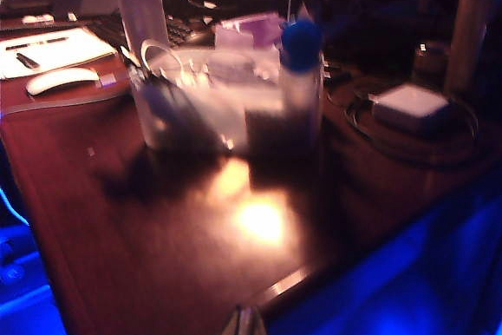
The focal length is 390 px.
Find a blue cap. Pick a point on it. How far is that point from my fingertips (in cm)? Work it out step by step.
Where the fingertips would meet: at (245, 312), depth ≈ 9.6 cm
Blue cap: at (301, 36), depth ≈ 35.6 cm
Ahead = object depth - fingertip depth = 35.6 - 9.6 = 26.0 cm
Right of the fingertips ≈ 2.6 cm
Down from the fingertips ≈ -14.8 cm
Distance = sqrt(ahead^2 + right^2 + down^2) = sqrt(26.0^2 + 2.6^2 + (-14.8)^2) = 30.0 cm
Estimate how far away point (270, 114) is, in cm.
43.6
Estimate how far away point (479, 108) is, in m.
0.55
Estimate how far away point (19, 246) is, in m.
1.18
